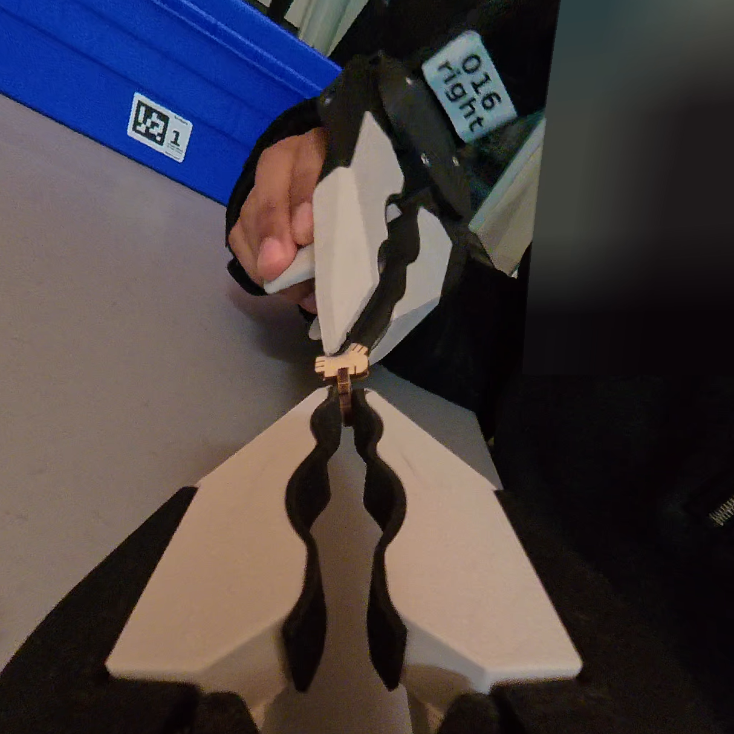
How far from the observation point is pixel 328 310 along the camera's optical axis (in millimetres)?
156

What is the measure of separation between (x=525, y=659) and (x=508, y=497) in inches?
1.37

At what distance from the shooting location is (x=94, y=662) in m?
0.058

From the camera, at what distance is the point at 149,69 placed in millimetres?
363

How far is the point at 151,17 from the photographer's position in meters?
0.345

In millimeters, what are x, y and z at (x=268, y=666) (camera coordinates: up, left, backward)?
(-42, 14, -61)

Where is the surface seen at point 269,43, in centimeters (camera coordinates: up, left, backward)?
(30.3, 9.5, -53.5)

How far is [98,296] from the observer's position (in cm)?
26.7

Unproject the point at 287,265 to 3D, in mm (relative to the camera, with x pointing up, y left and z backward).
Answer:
(36, 31, -197)

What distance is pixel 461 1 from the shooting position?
2.237 metres

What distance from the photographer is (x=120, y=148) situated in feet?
1.291

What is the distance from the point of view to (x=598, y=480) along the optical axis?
0.931 ft

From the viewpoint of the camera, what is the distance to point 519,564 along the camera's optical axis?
0.249 ft
